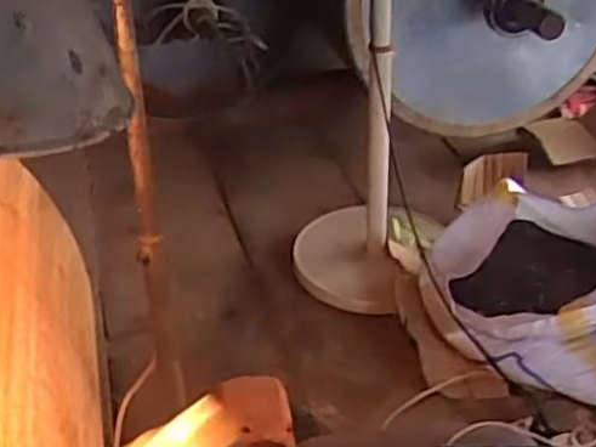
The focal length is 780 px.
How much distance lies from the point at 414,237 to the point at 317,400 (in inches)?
14.83

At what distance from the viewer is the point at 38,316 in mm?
604

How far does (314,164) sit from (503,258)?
1.868ft

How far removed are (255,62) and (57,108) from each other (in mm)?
1576

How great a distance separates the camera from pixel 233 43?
168.6 centimetres

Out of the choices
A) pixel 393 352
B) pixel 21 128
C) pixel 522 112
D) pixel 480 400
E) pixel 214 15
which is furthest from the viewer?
pixel 522 112

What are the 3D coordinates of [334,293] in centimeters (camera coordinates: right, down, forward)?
(6.7, 12.8, 142.9)

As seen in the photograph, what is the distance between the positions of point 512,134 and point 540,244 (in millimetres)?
481

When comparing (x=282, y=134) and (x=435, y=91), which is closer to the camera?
(x=435, y=91)

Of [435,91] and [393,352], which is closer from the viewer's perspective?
[393,352]

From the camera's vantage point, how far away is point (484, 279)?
135.0 centimetres

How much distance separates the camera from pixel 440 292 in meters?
1.325

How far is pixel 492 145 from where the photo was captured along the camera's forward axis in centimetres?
176.7

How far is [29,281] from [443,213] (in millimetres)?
1297

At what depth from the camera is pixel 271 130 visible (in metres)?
1.980

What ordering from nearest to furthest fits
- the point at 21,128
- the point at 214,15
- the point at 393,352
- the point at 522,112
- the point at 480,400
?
the point at 21,128
the point at 480,400
the point at 393,352
the point at 214,15
the point at 522,112

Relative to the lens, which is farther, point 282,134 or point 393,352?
point 282,134

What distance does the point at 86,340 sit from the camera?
0.693 meters

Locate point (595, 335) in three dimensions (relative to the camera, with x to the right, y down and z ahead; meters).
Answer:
(0.459, 0.173, 1.200)

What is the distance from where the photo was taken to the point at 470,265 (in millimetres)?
1347

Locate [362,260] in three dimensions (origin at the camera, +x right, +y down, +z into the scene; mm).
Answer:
(123, 71, 1485)

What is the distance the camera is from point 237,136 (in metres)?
1.857

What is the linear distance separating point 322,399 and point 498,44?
813 millimetres
